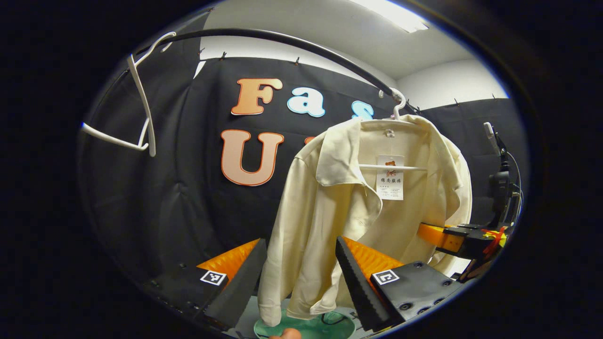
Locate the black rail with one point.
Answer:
(284, 40)

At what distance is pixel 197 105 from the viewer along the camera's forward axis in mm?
654

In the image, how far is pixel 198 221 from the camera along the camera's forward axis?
681mm

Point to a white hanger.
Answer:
(398, 106)

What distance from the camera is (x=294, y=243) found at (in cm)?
24.7

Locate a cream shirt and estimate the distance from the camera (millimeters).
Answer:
(367, 197), 199 millimeters

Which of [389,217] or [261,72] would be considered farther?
[261,72]

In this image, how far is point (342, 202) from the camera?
0.229 metres

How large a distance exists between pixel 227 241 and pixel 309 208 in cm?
81.8

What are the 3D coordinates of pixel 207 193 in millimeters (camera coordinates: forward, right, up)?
(710, -520, -140)

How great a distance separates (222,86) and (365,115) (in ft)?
3.229

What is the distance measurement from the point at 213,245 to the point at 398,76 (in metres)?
4.200

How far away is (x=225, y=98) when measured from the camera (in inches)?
27.68

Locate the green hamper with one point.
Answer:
[306, 327]

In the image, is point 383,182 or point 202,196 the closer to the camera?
point 383,182

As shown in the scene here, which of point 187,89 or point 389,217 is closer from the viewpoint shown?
point 389,217

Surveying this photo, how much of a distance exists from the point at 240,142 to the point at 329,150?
23.73 inches

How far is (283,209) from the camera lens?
0.259 m

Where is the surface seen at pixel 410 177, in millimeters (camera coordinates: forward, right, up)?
(227, 203, -13)

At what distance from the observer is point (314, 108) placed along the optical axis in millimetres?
832

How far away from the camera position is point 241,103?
28.20 inches
